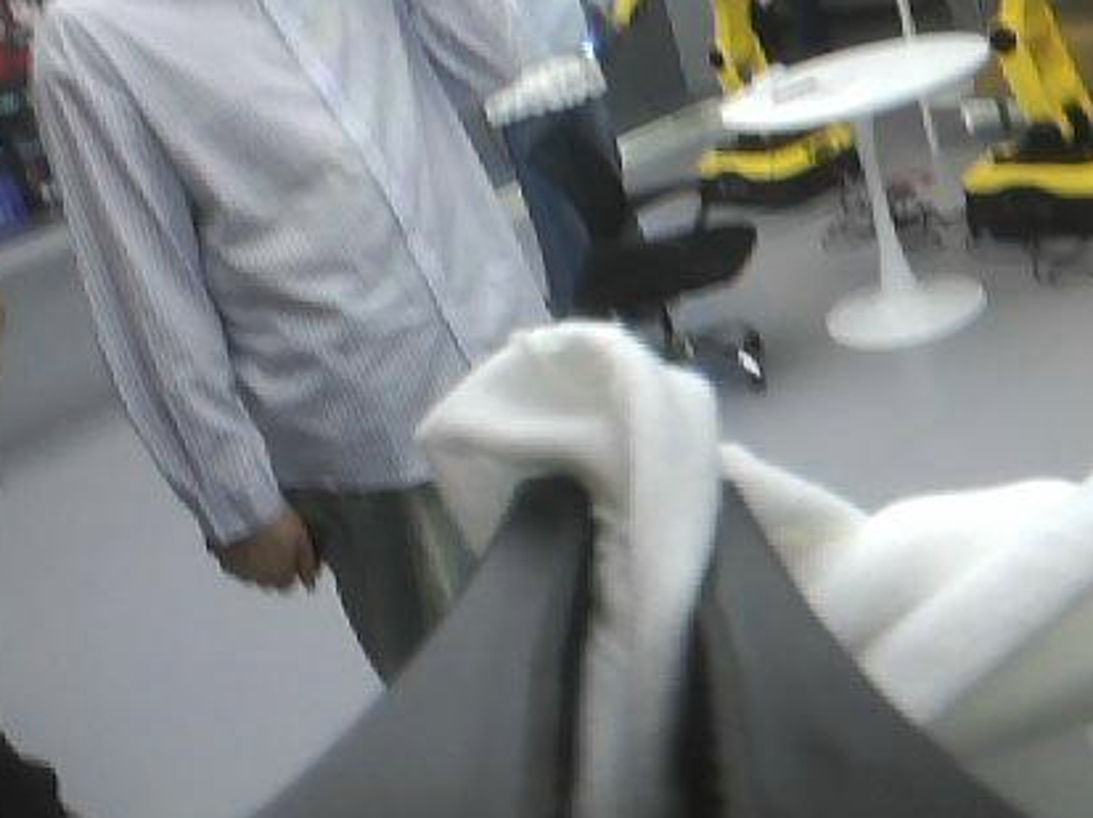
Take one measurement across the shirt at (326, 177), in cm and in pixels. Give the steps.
Actual size ≈ 41.4 cm
Edges: (75, 243), (467, 141)
Size in the image = sqrt((467 - 75)^2 + (243 - 141)^2) = 405 px
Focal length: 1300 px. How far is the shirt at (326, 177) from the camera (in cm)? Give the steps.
Distance from the camera = focal length * actual size / size in the image = 1300 * 41.4 / 405 = 132.9 cm
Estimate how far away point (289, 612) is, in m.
2.97
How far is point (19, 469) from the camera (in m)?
4.28
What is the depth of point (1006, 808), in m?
0.07
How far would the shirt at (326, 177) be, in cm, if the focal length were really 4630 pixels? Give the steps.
Distance from the camera = focal length * actual size / size in the image = 4630 * 41.4 / 405 = 473.3 cm
